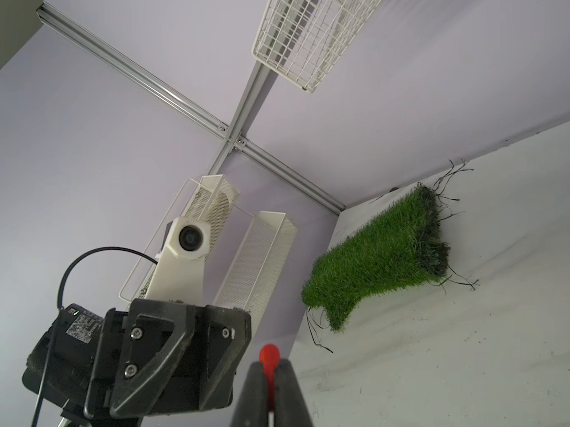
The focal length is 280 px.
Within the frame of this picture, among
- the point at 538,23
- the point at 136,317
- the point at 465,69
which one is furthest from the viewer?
the point at 465,69

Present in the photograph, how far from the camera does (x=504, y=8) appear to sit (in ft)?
1.154

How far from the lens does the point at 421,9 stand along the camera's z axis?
0.387 m

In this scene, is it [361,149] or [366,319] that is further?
[361,149]

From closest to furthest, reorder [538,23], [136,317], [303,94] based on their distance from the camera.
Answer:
[136,317], [538,23], [303,94]

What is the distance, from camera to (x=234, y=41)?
544 millimetres

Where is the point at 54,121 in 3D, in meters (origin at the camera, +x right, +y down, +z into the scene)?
(-0.573, -0.212, 0.664)

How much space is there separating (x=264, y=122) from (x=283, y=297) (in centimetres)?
45.1

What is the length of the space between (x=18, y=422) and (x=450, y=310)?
0.835m

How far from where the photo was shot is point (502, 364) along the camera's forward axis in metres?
0.322

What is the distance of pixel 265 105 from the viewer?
26.30 inches

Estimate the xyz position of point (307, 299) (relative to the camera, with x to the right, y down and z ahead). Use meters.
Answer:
(0.050, 0.186, 0.653)

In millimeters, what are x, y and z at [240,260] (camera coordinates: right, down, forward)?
(-118, 114, 720)

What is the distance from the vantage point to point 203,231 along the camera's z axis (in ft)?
0.800

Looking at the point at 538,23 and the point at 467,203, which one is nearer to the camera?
the point at 538,23

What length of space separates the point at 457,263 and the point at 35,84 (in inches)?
38.46

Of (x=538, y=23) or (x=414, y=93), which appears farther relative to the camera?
(x=414, y=93)

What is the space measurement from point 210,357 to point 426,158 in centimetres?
56.0

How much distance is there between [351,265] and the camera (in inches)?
21.75

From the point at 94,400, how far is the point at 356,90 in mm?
545

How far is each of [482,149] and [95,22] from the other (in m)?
0.899

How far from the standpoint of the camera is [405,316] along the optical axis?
467 millimetres

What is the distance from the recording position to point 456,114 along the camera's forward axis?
1.603 ft
